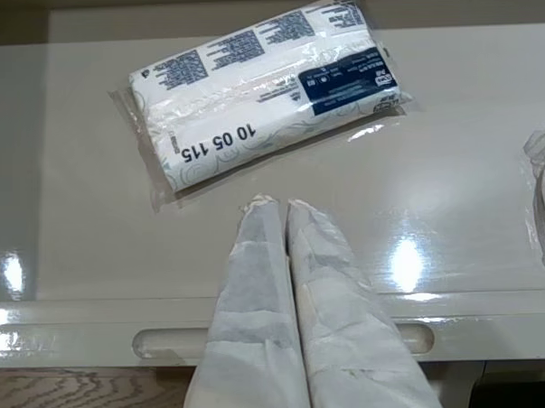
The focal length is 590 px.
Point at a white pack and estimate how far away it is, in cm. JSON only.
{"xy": [265, 88], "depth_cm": 43.7}
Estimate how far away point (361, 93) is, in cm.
43.6
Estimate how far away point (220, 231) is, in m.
0.456
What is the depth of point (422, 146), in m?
0.465
